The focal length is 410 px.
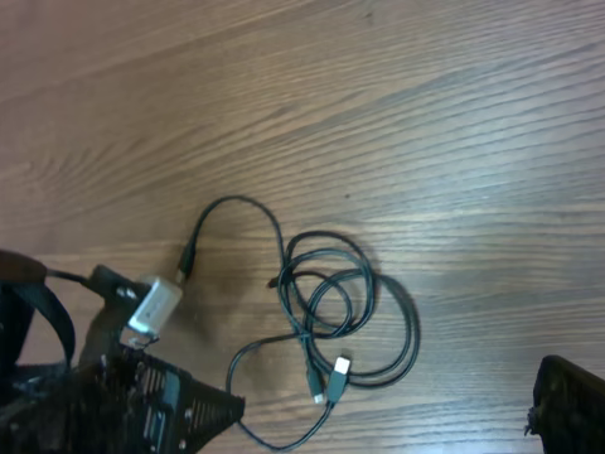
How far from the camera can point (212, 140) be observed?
0.442 m

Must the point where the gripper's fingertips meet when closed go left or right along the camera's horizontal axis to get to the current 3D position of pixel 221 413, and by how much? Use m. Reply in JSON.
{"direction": "left", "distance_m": 0.069}

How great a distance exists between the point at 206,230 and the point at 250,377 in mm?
161

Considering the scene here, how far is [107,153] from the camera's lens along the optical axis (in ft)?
1.641

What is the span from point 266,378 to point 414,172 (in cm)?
25.3

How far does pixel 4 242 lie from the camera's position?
576 millimetres

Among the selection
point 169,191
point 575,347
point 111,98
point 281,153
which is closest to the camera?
point 575,347

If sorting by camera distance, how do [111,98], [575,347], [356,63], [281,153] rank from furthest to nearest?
[111,98]
[281,153]
[356,63]
[575,347]

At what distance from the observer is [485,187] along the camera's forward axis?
333 mm

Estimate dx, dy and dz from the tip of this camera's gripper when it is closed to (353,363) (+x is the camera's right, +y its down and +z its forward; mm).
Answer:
(41, 95, 290)

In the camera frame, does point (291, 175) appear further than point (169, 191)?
No

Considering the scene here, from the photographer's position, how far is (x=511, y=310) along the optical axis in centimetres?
32.8

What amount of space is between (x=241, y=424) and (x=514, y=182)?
0.358 meters

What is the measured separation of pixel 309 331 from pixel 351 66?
0.255m

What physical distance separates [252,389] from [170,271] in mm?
155

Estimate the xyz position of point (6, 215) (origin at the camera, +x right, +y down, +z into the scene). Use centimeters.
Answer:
(-38.9, -1.6, 57.3)

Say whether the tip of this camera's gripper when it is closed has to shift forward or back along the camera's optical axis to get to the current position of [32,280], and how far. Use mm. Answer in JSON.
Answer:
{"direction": "forward", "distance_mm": 151}

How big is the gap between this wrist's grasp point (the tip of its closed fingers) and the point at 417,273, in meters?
0.280

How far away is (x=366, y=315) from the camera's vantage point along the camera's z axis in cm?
37.1

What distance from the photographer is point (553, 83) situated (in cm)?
31.1

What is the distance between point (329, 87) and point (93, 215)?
324mm

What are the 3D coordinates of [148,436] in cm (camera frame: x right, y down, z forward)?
(-10.4, 14.2, 28.5)

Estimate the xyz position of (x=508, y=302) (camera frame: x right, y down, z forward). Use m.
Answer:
(0.173, 0.063, 0.328)

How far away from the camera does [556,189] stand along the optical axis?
31.2 centimetres

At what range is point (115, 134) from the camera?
49.5cm

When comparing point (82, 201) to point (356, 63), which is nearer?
point (356, 63)

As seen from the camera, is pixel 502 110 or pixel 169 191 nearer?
pixel 502 110
